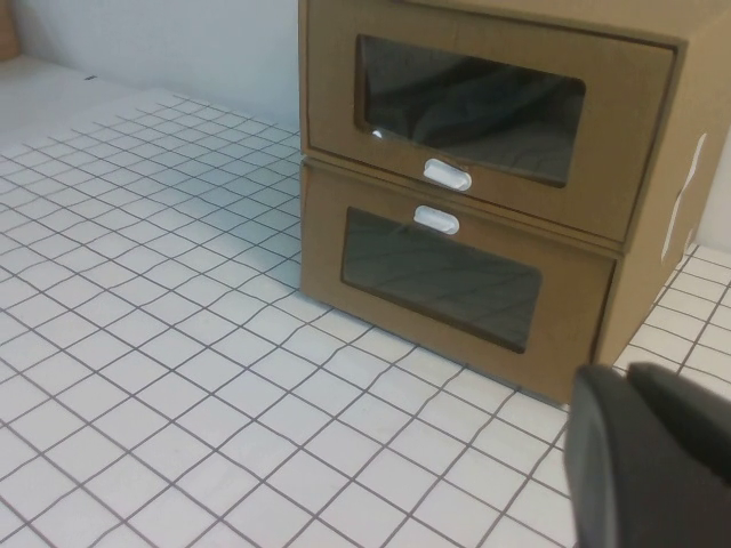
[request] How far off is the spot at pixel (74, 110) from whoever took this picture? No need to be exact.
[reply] Roughly 116 cm.
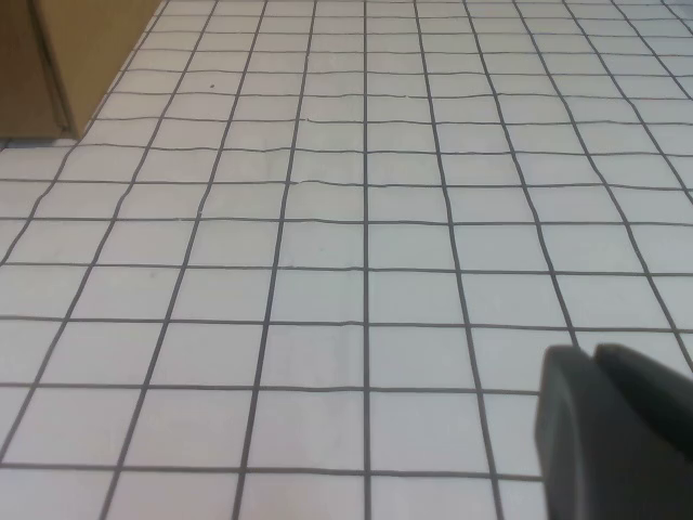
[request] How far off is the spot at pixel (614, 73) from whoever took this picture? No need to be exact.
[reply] Roughly 50 cm.
